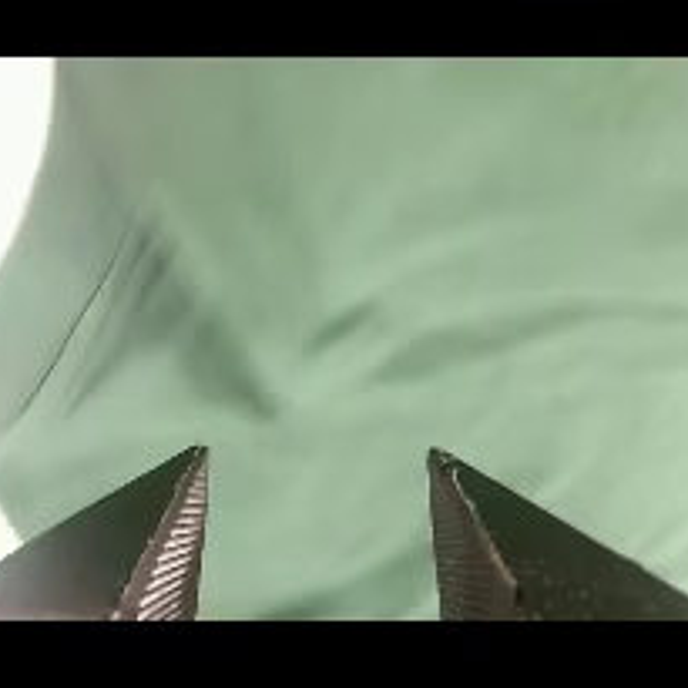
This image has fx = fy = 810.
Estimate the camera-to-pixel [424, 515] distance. around 31.6 centimetres
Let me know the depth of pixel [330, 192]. around 20.7 centimetres
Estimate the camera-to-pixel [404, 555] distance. around 33.0 centimetres
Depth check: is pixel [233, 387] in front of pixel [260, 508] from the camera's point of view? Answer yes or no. yes
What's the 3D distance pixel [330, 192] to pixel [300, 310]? around 3.7 centimetres
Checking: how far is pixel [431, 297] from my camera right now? around 24.3 centimetres
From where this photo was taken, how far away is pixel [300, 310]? around 22.8 centimetres
